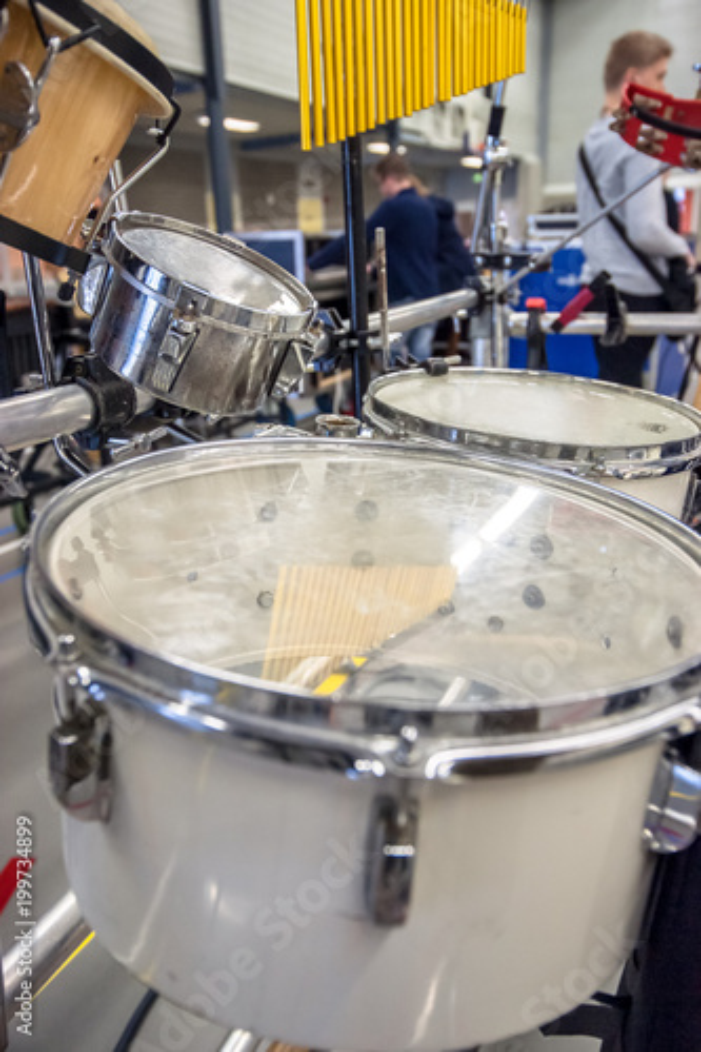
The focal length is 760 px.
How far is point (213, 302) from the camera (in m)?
0.875
